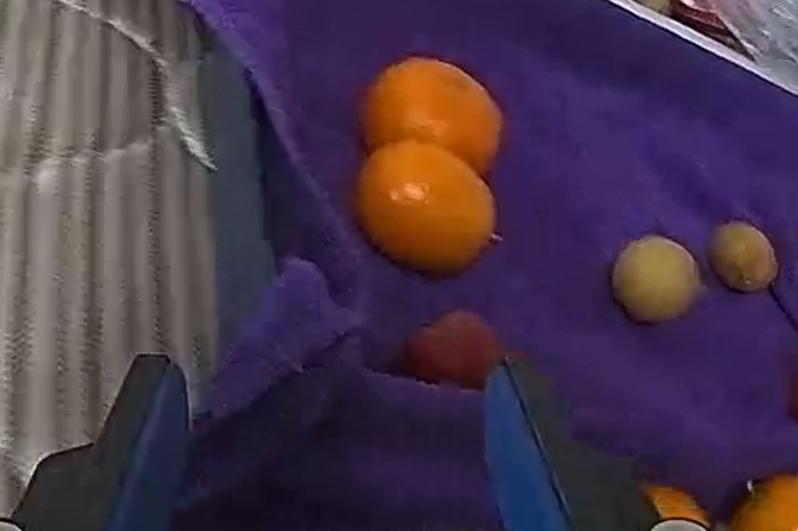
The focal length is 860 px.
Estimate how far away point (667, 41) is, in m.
0.360
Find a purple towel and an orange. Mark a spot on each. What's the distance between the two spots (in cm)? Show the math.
Purple towel: at (632, 132), depth ≈ 33.8 cm
Orange: at (422, 207), depth ≈ 21.0 cm
Difference across the image ≈ 10.2 cm
Depth difference = 33.8 - 21.0 = 12.8 cm
Distance = √(difference across the image² + depth difference²) = √(10.2² + 12.8²) = 16.4 cm
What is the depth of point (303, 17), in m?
0.277
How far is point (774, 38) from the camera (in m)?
0.418
